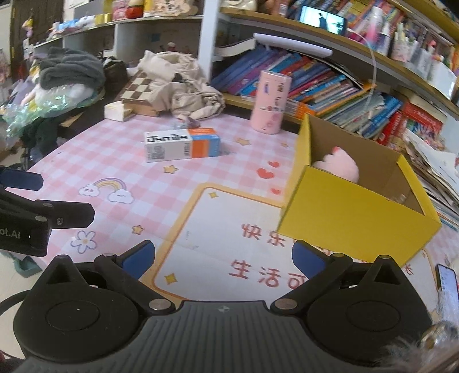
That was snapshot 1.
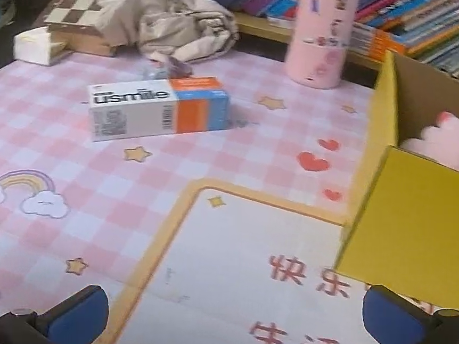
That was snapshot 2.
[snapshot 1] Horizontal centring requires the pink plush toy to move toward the left.
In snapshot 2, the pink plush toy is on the right.
